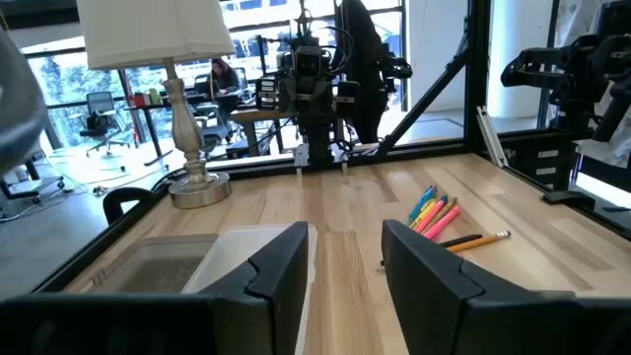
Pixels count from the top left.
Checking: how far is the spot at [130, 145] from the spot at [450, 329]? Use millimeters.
About 4987 millimeters apart.

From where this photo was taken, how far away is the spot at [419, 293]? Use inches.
3.0 inches.

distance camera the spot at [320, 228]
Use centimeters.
I'd say 50.4 centimeters.

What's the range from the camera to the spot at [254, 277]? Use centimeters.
That's 6.6 centimeters.

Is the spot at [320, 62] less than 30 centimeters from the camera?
Nope.

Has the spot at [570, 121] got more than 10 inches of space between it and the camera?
Yep.

